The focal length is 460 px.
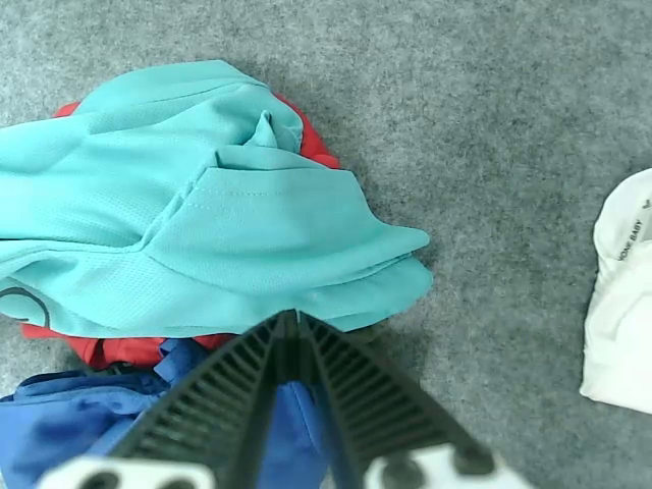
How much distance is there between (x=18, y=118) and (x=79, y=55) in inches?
2.19

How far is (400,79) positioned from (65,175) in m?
0.187

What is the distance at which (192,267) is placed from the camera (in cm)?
18.0

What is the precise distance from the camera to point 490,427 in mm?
272

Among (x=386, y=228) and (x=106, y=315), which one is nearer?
(x=106, y=315)

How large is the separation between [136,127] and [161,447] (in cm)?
16.6

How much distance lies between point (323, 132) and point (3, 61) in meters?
0.209

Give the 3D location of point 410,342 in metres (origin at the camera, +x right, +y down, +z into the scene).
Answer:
(0.051, 0.058, 0.274)

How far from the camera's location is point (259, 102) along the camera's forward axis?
223 millimetres

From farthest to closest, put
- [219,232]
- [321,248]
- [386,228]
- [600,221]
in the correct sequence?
[600,221] > [386,228] > [321,248] > [219,232]

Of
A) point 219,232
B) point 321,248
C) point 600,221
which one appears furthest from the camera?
point 600,221

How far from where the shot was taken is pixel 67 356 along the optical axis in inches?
11.38

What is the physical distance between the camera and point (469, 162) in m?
0.272

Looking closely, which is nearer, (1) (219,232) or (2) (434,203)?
(1) (219,232)

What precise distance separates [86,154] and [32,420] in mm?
132

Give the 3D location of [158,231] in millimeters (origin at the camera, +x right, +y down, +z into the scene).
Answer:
(-63, -5, 176)

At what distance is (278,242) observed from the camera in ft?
0.646

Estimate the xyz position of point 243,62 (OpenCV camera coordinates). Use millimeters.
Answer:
(-49, -111, 280)

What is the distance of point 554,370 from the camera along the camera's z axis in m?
0.269

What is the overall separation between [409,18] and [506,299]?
0.576ft

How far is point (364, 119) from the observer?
0.904 ft

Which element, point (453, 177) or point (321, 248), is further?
point (453, 177)

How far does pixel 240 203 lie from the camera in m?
0.183
